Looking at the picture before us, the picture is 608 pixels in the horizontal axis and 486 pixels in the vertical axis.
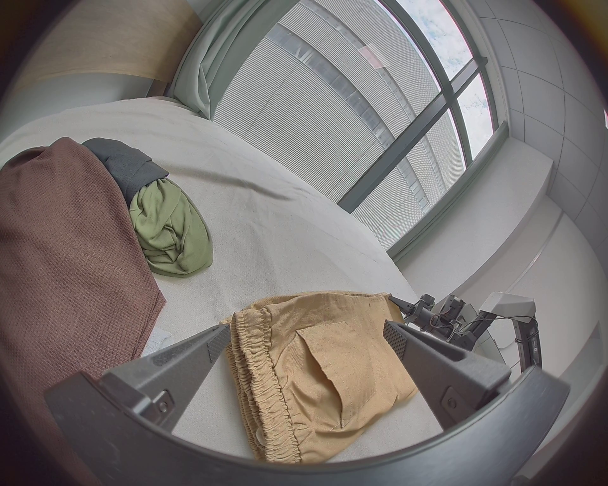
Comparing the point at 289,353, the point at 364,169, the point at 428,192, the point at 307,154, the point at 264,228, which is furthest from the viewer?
the point at 428,192

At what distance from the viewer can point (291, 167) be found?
114.7cm

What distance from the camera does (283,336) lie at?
148 millimetres

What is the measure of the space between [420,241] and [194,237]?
2226 millimetres

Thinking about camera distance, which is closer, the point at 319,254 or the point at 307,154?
the point at 319,254

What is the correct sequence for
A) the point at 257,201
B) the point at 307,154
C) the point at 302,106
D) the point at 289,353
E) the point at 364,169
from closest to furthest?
the point at 289,353
the point at 257,201
the point at 302,106
the point at 307,154
the point at 364,169

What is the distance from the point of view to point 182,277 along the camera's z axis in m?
0.162

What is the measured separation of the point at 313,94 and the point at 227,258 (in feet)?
3.863

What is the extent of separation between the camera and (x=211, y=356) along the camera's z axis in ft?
0.218

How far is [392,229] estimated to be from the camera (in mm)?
1787

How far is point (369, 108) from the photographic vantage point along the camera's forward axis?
3.209 ft

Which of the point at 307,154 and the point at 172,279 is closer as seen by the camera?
the point at 172,279

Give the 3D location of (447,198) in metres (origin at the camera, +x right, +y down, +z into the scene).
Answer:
(1.660, -0.523, 1.486)

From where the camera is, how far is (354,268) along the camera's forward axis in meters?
0.527

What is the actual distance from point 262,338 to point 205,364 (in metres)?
0.073

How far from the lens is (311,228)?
1.700 ft

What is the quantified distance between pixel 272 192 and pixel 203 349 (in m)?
0.504

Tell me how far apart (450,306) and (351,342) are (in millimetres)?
330

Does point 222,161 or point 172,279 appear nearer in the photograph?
point 172,279

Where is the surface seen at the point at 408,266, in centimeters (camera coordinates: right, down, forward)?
(129.0, 29.1, 180.4)

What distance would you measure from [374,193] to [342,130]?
64.9 cm

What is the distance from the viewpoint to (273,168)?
2.603 feet

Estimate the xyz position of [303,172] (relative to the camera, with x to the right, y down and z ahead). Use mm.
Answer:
(-4, -547, 1202)
